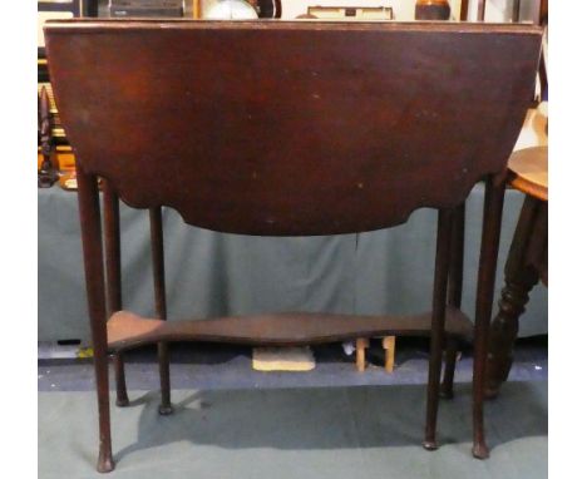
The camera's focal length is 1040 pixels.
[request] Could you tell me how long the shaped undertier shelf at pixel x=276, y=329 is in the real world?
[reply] 0.60 m.
